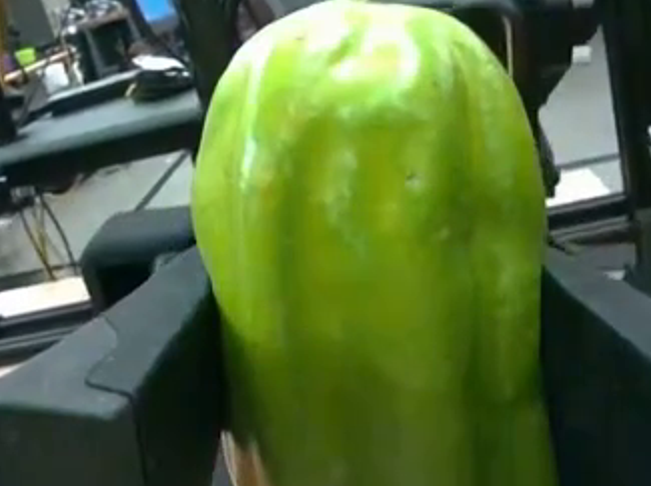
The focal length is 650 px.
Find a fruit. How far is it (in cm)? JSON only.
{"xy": [369, 195], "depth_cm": 7.4}
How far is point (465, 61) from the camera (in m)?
0.082
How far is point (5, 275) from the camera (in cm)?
314.7
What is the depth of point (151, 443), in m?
0.066
